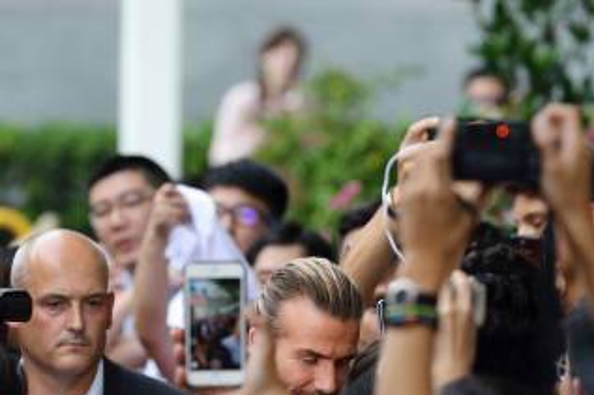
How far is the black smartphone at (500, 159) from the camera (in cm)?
777.0
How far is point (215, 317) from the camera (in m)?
9.92
